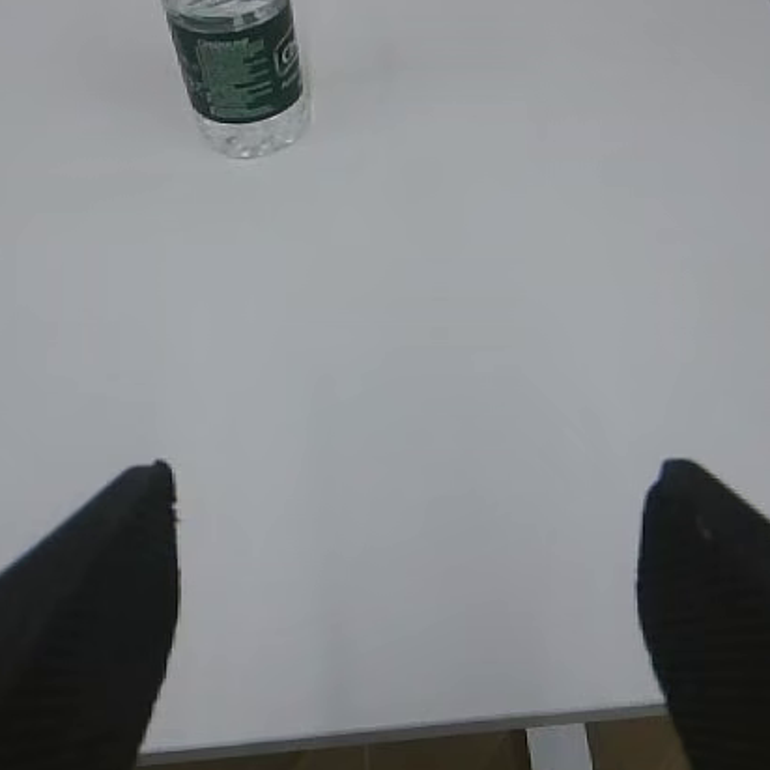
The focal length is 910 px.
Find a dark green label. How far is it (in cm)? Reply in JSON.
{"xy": [236, 66], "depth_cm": 43.7}
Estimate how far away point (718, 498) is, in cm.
10.3
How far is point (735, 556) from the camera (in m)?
0.090
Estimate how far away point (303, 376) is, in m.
0.391
